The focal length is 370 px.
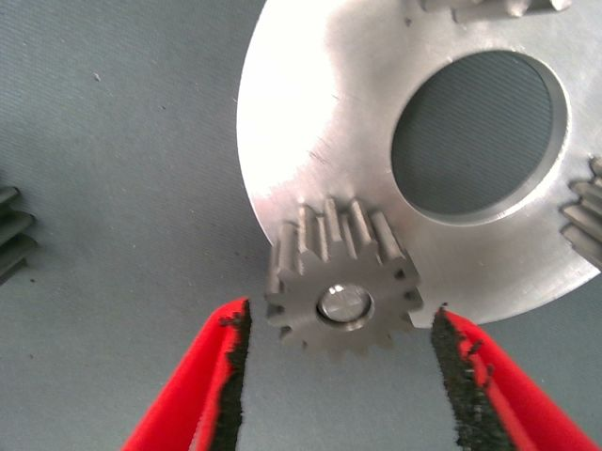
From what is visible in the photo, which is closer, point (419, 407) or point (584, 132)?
point (584, 132)

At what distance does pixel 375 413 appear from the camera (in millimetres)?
178

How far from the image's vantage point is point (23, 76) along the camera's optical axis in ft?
0.336

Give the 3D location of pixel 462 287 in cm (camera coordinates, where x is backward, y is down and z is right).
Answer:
(-13.2, 2.1, 5.6)

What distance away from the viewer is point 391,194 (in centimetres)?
11.5

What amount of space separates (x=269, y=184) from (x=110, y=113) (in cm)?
5.1

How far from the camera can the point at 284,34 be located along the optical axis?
0.093 metres

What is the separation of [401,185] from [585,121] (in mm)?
56

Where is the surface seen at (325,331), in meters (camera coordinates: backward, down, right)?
(-0.098, 0.027, 0.005)

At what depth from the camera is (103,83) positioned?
0.341 ft

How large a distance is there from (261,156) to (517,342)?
0.133m

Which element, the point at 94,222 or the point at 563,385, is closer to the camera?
the point at 94,222

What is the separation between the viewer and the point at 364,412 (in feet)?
0.581

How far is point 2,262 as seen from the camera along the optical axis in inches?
4.47

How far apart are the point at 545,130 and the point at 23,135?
0.160 metres

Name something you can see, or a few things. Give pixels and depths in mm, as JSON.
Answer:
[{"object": "larger gear", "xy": [343, 302], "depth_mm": 96}]

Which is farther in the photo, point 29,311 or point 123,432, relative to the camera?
point 123,432

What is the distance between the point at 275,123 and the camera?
0.340 feet
